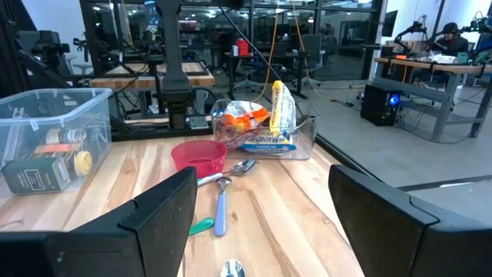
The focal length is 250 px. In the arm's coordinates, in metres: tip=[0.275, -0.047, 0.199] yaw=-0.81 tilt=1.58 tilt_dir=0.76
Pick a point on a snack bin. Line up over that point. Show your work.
Snack bin: at (55, 127)
Going straight down, the gripper lands: below the image
Error right in the image ~ -0.327 m
Error up in the image ~ 0.298 m
Image right, in the arm's axes = (cos(yaw), sin(yaw)) = (cos(-0.81), sin(-0.81)) = (0.689, -0.724)
Image up, in the arm's axes = (-sin(yaw), cos(yaw)) = (0.724, 0.689)
Move = error right * image right + error up * image up = -0.327 * (0.689, -0.724) + 0.298 * (0.724, 0.689) = (-0.010, 0.442) m
New position = tip + move = (0.275, -0.047) + (-0.010, 0.442) = (0.265, 0.395) m
Length of the move = sqrt((-0.010)**2 + 0.442**2) = 0.442 m
Lined up to begin with (within 0.02 m)? 0.442 >= 0.02, so no
